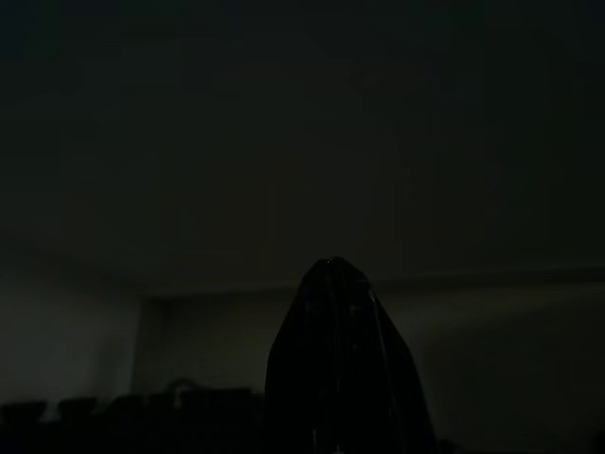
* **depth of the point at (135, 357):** 75.7 cm
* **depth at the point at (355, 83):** 26.8 cm
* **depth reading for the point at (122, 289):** 74.8 cm
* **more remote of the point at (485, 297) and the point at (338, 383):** the point at (485, 297)
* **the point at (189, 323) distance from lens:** 81.9 cm
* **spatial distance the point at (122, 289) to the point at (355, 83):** 66.1 cm
